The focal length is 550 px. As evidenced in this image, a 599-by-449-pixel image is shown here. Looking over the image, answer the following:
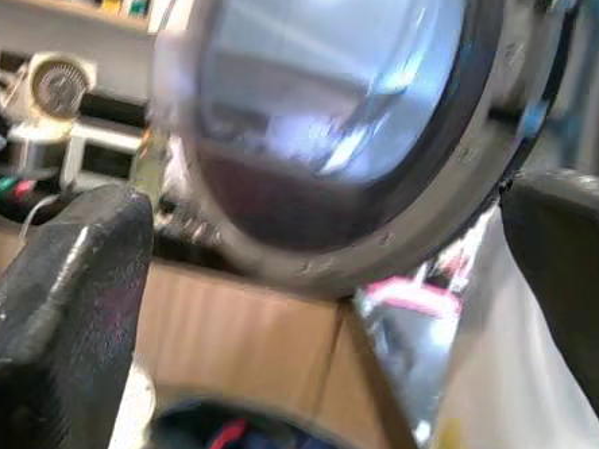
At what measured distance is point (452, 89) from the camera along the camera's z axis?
14.93 inches

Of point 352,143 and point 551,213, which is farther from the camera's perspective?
point 352,143

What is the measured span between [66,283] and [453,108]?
1.155ft

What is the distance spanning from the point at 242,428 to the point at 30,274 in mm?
516

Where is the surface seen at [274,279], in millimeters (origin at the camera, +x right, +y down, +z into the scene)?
(-22, 50, 499)

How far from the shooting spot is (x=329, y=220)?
0.456 m

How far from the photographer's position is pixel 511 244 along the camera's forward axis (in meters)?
0.102

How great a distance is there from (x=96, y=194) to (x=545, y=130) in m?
0.320

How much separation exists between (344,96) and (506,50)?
14.3cm

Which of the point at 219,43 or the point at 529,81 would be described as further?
the point at 219,43

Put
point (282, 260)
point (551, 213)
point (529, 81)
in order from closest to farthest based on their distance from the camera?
point (551, 213)
point (529, 81)
point (282, 260)

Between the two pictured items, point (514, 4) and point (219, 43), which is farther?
point (219, 43)

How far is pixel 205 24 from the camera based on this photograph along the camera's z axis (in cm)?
55.0

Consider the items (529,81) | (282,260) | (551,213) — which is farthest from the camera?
(282,260)

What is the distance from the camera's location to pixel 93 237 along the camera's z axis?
0.073 metres

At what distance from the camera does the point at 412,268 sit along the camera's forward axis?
15.74 inches

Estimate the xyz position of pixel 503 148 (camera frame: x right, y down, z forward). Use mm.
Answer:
(133, -49, 353)

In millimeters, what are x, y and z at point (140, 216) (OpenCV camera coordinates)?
(-26, -1, 88)

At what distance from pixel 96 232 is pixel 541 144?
1.082 feet

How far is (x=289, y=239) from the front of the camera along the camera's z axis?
0.496 metres

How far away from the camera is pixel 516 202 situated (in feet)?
0.324

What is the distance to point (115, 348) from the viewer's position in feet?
0.254

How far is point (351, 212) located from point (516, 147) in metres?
0.136
